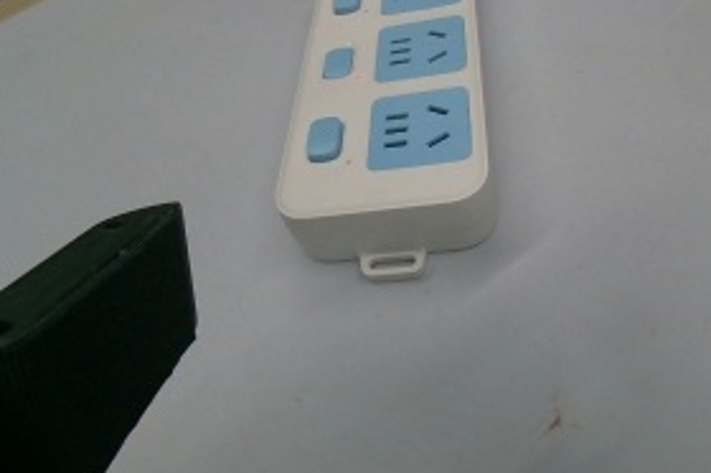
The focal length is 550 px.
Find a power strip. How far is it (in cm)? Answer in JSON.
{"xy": [389, 102], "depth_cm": 19.4}
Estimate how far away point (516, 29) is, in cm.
25.1
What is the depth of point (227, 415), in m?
0.172
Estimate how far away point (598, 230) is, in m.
0.183
